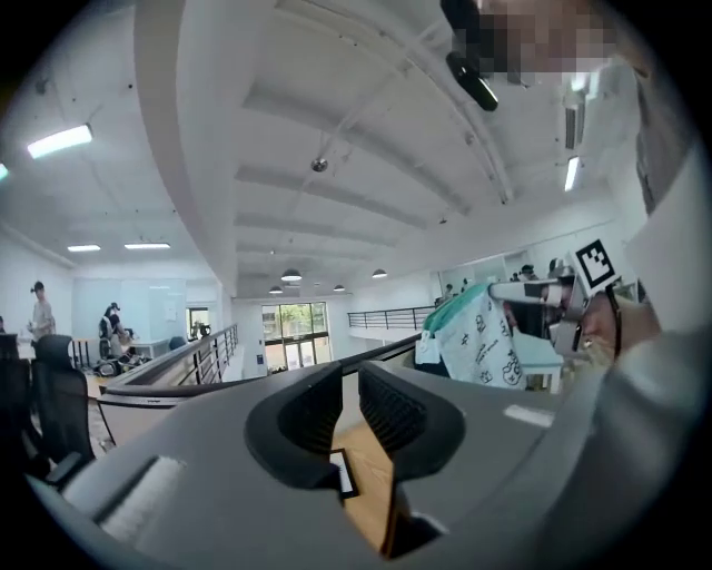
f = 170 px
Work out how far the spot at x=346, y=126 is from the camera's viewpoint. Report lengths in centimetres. 185.9cm
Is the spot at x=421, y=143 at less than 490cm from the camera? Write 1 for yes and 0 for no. 1
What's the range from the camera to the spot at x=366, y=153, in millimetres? 2453mm
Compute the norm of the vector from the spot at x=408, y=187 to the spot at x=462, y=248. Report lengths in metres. 2.741m
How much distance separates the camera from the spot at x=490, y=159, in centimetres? 198.3cm
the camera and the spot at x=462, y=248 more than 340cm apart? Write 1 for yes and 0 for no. 1
